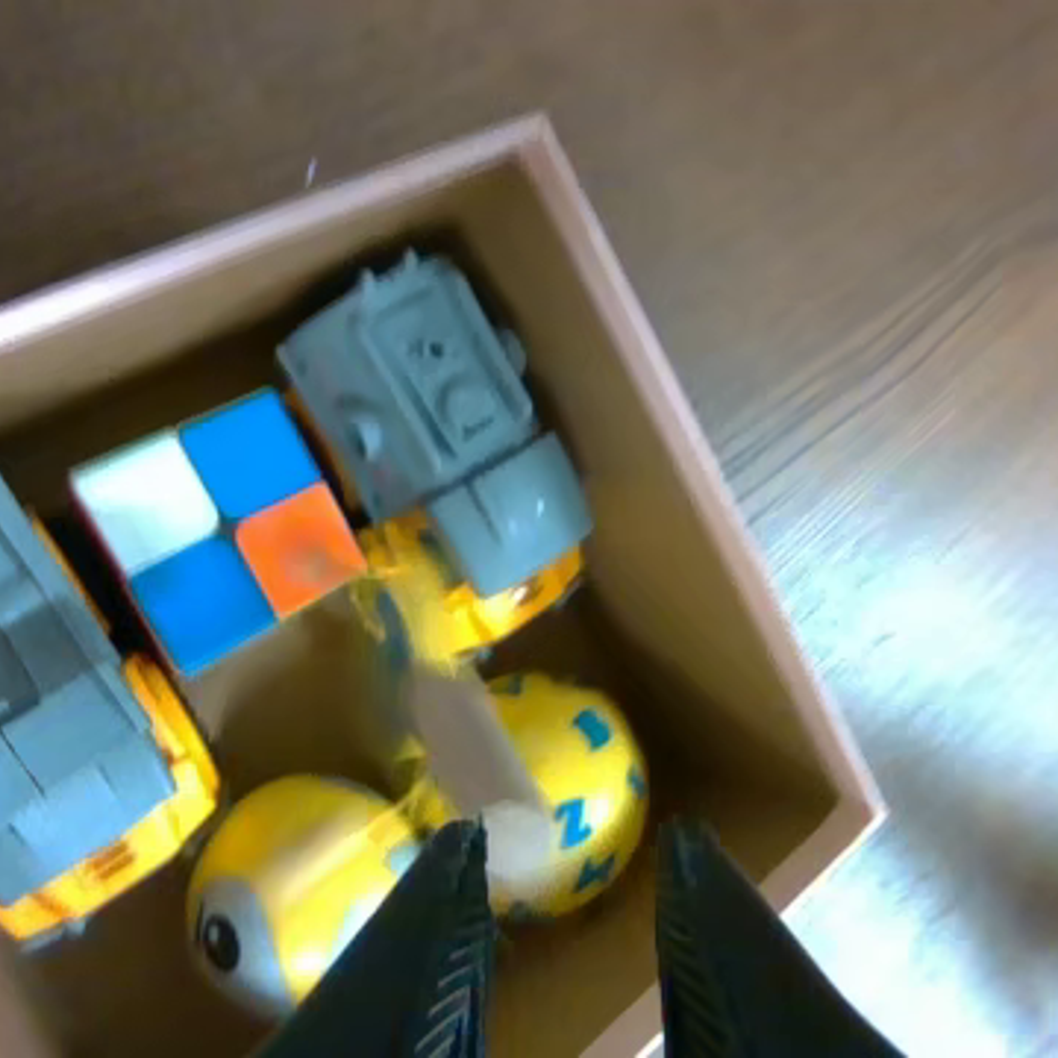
Q1. The puzzle cube at pixel (210, 504) width? Reply in plain English.
A1. Looks like 4.9 cm.

Q2. How far away from the viewer does the puzzle cube at pixel (210, 504) sit? Reply in plain English.
A2. Maybe 21.9 cm.

Q3. What's the distance to the yellow toy at pixel (307, 856) from the camera position? Reply in plain English.
A3. About 22.0 cm.

Q4. How much distance lies between the puzzle cube at pixel (210, 504) and the yellow toy at pixel (307, 856), point to point? Reply in plain English.
A4. approx 8.4 cm

